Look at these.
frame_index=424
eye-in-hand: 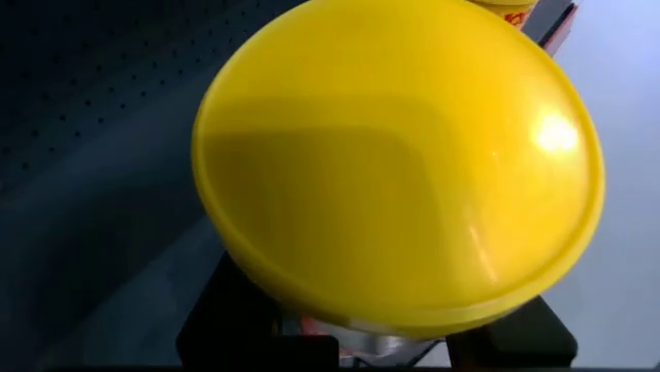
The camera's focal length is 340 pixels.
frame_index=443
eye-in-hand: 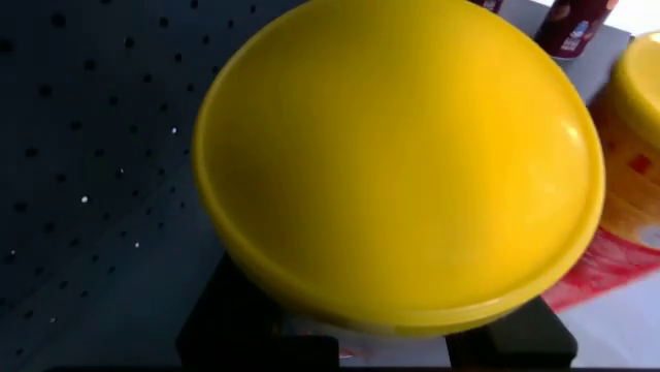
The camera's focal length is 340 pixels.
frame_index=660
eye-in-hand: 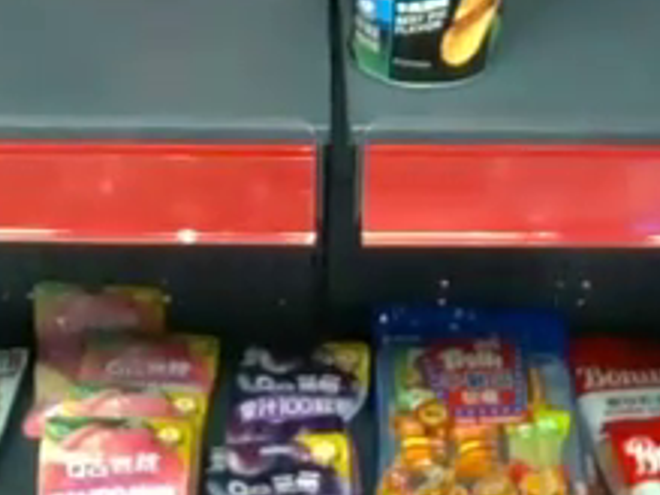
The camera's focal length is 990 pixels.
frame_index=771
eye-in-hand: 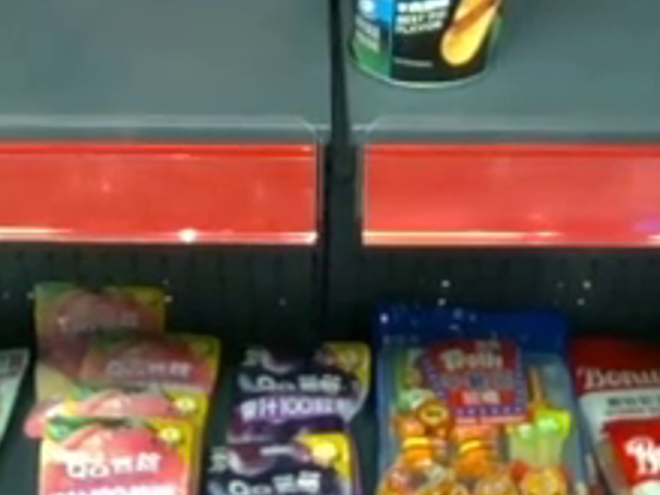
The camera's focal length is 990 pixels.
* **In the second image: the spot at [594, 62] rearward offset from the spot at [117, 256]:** 16.7 centimeters
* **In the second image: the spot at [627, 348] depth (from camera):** 26.8 centimeters
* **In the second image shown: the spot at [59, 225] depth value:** 23.4 centimeters
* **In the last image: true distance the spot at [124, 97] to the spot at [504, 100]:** 15.7 centimeters
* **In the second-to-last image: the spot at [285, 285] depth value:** 84.6 centimeters
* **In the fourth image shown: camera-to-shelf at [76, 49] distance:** 44.4 centimeters
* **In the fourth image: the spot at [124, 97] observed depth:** 40.8 centimeters
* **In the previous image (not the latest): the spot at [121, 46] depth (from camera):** 44.7 centimeters
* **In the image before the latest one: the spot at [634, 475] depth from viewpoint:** 73.4 centimeters
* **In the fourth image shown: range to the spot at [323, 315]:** 85.8 centimeters
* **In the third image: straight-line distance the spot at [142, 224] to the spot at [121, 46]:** 9.7 centimeters
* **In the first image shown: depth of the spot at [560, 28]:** 52.9 centimeters
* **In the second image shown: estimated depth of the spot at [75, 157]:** 22.3 centimeters
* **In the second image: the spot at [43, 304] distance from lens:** 24.9 centimeters
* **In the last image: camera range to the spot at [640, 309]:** 88.7 centimeters
